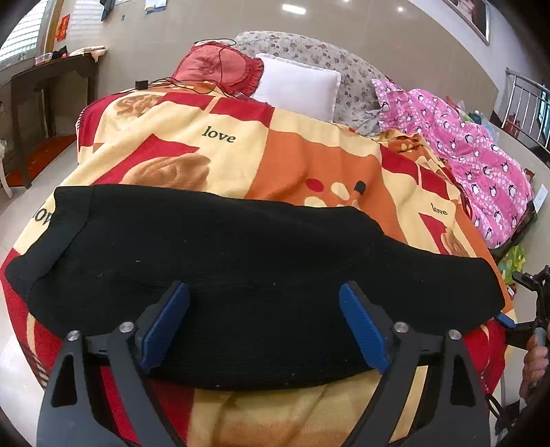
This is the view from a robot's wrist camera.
Input: Is the spot at pixel column 389, row 306 at a shallower depth than the spot at pixel column 354, row 382? (Y/N)
Output: N
Input: Given the spot at pixel column 254, row 239 and the spot at pixel column 252, row 345, return the one closer to the camera.
Output: Closer: the spot at pixel column 252, row 345
Input: Does the spot at pixel column 225, row 335 fall at a range of less than 70 mm from the camera? (Y/N)
Output: N
